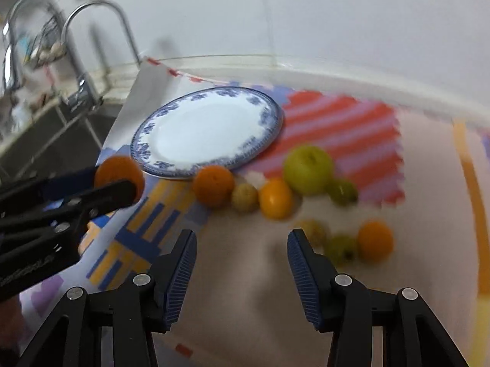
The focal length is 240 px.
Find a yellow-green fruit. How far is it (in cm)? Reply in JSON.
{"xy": [243, 195], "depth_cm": 21.2}
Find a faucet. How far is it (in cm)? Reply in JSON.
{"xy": [85, 94], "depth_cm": 51.2}
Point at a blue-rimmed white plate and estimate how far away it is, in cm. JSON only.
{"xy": [218, 126], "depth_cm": 33.9}
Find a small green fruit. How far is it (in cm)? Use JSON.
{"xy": [341, 191], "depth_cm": 20.0}
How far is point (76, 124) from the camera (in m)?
0.53
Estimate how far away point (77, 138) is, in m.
0.53
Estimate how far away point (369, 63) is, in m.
0.29
